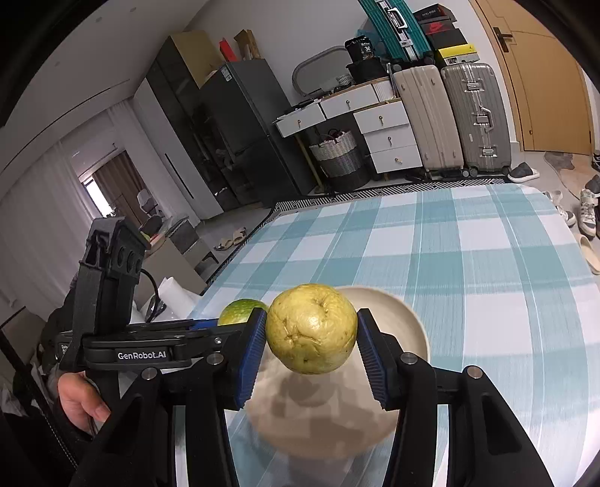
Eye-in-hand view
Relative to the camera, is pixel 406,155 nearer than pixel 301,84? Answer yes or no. Yes.
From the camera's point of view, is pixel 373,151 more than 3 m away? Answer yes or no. No.
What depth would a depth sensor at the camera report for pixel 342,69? It's about 1.37 m away.
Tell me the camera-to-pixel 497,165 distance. Estimated at 1.00 m.
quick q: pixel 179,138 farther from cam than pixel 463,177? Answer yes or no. Yes.
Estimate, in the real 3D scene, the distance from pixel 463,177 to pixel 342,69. About 1.25 m.
